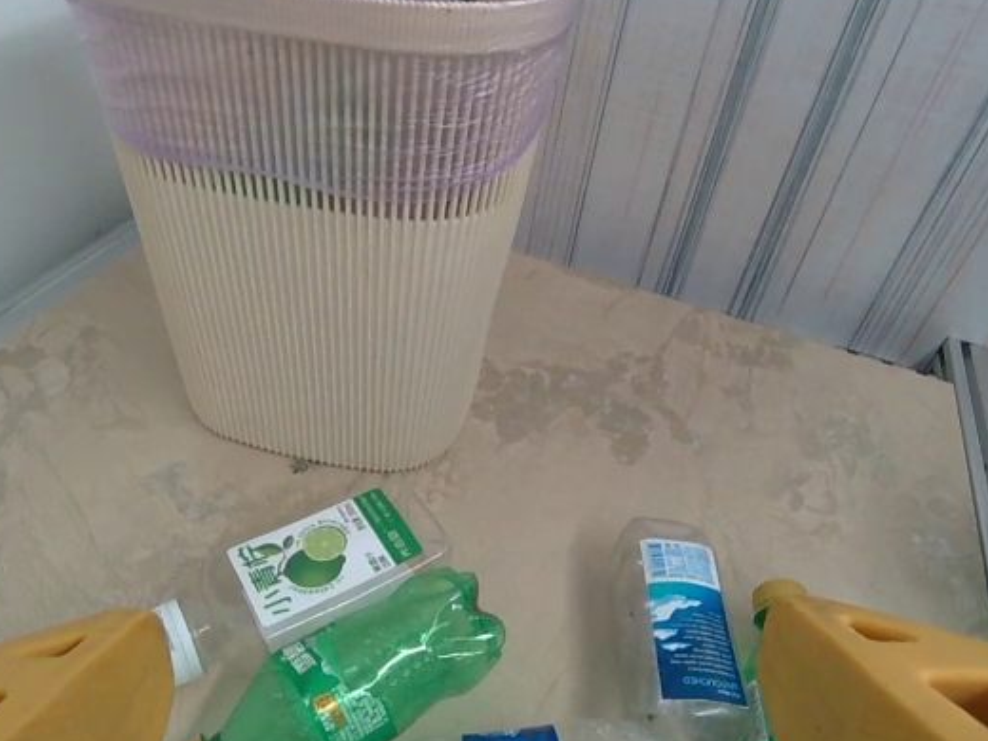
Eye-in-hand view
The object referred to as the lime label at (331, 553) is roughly 0.091 m long.
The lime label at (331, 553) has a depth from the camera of 0.396 m.
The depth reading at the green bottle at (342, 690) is 0.327 m.
